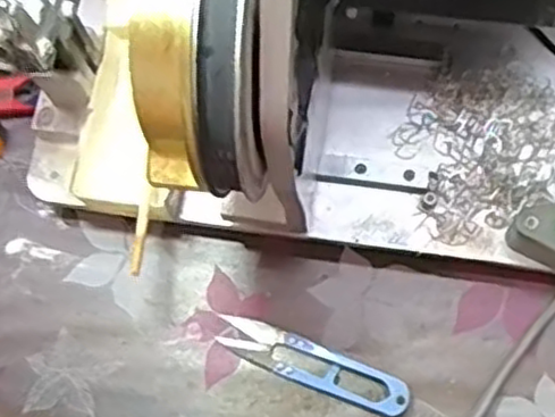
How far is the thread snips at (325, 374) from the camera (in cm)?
39.7
